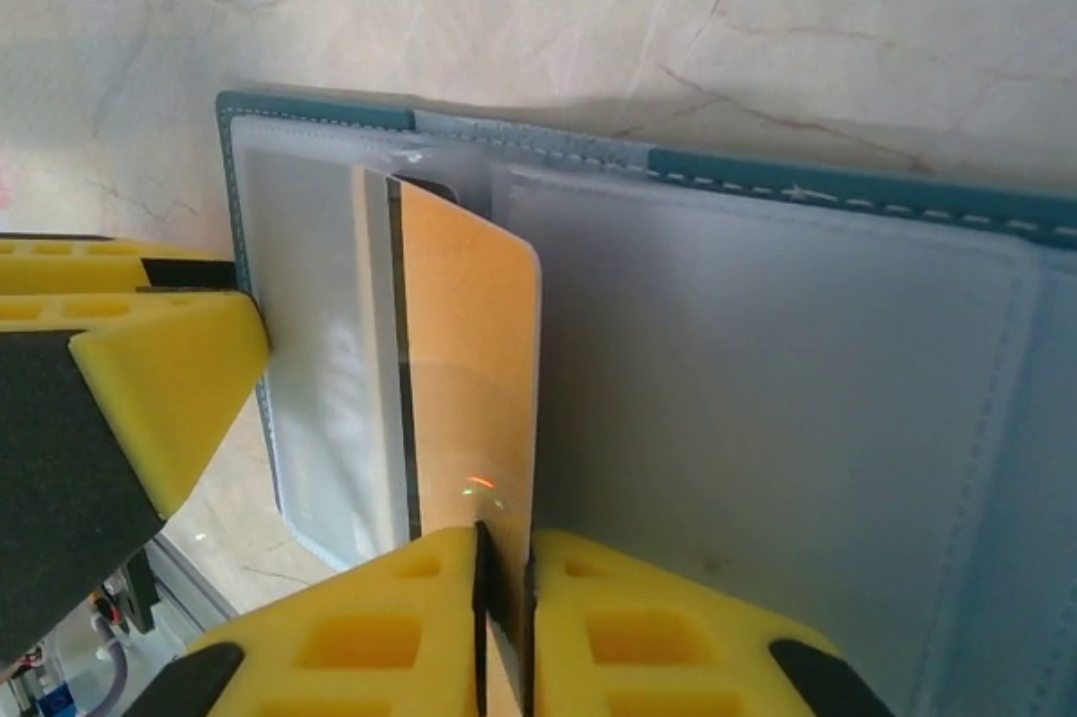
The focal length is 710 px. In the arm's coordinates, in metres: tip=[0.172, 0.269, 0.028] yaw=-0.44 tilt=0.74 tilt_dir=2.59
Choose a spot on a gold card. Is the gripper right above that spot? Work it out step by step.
Gold card: pixel (465, 388)
Where the gripper would land: (589, 497)
Gap right in the picture ≈ -0.014 m
Gap up in the picture ≈ 0.019 m
Picture right, in the arm's axes = (cos(yaw), sin(yaw)) = (cos(-0.44), sin(-0.44)) = (0.905, -0.426)
Picture up, in the arm's axes = (-sin(yaw), cos(yaw)) = (0.426, 0.905)
Move = gap right · picture right + gap up · picture up = -0.014 · (0.905, -0.426) + 0.019 · (0.426, 0.905) = (-0.005, 0.023) m
New position = tip + move = (0.172, 0.269) + (-0.005, 0.023) = (0.167, 0.292) m
Distance to move = √((-0.005)² + 0.023²) = 0.024 m
Lined up (within 0.02 m)? 0.024 ≥ 0.02, so no
